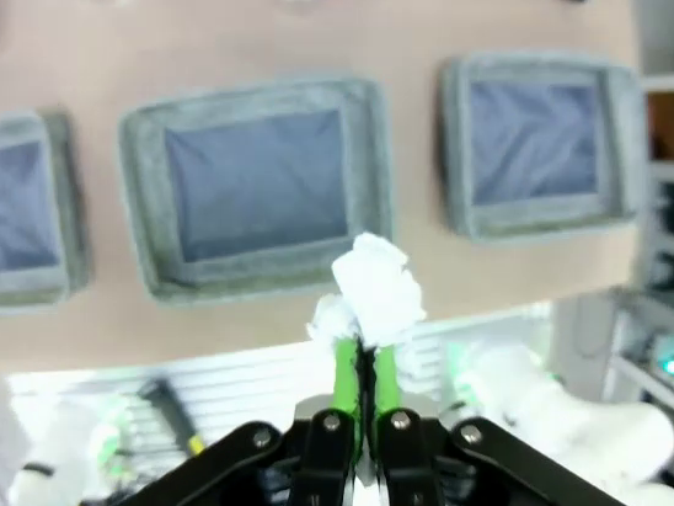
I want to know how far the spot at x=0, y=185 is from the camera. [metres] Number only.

0.465

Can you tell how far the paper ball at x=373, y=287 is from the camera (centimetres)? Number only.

13.5

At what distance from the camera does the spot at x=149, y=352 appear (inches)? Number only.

22.0

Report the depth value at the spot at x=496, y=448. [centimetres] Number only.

9.2

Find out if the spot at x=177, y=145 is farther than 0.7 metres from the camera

No

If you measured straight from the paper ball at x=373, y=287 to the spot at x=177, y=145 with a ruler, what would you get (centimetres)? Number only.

43.1

